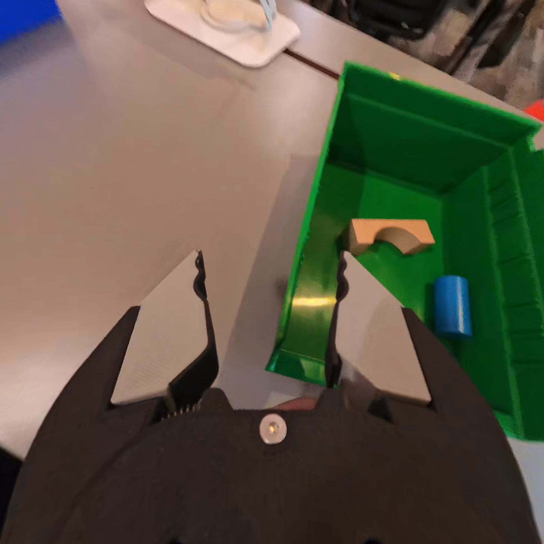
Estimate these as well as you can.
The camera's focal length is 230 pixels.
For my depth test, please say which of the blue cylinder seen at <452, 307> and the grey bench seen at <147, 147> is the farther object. the grey bench
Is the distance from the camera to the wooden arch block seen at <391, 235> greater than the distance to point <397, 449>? yes
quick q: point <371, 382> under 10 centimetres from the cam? yes
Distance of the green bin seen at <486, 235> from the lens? 24.3 centimetres
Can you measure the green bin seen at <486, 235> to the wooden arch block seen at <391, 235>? 9.2 centimetres
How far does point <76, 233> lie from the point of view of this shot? 23.0 centimetres
